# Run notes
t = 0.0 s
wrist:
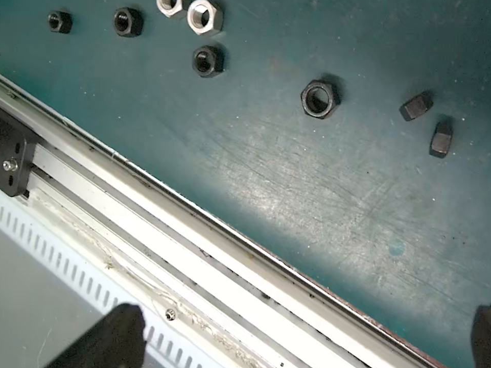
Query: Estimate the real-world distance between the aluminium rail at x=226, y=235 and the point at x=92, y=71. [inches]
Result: 7.4 inches
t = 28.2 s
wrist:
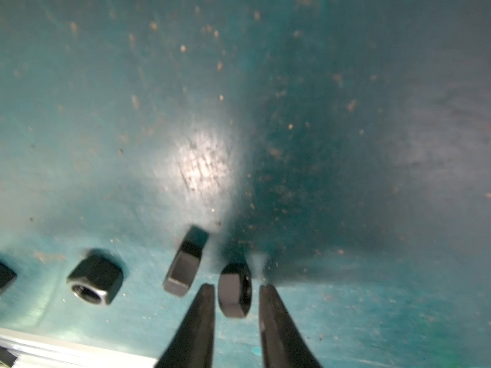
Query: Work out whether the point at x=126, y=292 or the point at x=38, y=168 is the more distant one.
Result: the point at x=126, y=292
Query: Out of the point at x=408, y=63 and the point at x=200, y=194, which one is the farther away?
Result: the point at x=200, y=194
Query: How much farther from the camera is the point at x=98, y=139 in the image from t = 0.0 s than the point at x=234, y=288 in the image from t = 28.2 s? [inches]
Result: 10.1 inches
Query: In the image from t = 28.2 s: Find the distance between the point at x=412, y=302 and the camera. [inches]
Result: 3.6 inches
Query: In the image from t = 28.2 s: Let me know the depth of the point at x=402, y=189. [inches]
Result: 2.6 inches
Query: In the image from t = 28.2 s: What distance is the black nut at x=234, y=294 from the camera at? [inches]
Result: 3.2 inches
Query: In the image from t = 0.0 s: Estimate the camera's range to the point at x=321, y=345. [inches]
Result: 10.7 inches
